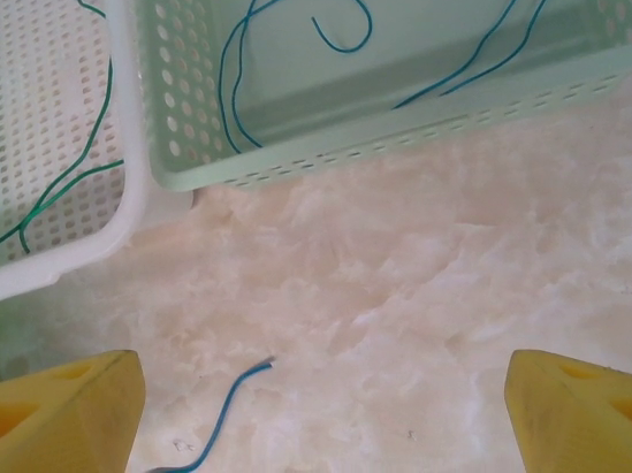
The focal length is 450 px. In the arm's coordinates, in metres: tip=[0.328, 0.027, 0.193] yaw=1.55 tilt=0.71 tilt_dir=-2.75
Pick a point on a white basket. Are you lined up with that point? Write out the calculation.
White basket: at (31, 52)
Where the gripper would land, going straight down: (425, 319)
Gap right in the picture ≈ -0.323 m
Gap up in the picture ≈ 0.219 m
Picture right, in the arm's axes = (cos(yaw), sin(yaw)) = (cos(1.55), sin(1.55)) = (0.021, 1.000)
Picture up, in the arm's axes = (-sin(yaw), cos(yaw)) = (-1.000, 0.021)
Move = gap right × picture right + gap up × picture up = -0.323 × (0.021, 1.000) + 0.219 × (-1.000, 0.021) = (-0.226, -0.318) m
Target = tip + move = (0.328, 0.027) + (-0.226, -0.318) = (0.102, -0.291) m
Distance to move = √((-0.226)² + (-0.318)²) = 0.390 m
Lined up (within 0.02 m)? 0.390 ≥ 0.02, so no
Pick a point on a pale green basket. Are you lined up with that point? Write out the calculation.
Pale green basket: at (318, 105)
Where the gripper would land, going straight down: (425, 319)
Gap right in the picture ≈ -0.064 m
Gap up in the picture ≈ 0.139 m
Picture right, in the arm's axes = (cos(yaw), sin(yaw)) = (cos(1.55), sin(1.55)) = (0.021, 1.000)
Picture up, in the arm's axes = (-sin(yaw), cos(yaw)) = (-1.000, 0.021)
Move = gap right × picture right + gap up × picture up = -0.064 × (0.021, 1.000) + 0.139 × (-1.000, 0.021) = (-0.140, -0.061) m
Target = tip + move = (0.328, 0.027) + (-0.140, -0.061) = (0.188, -0.034) m
Distance to move = √((-0.140)² + (-0.061)²) = 0.153 m
Lined up (within 0.02 m)? 0.153 ≥ 0.02, so no
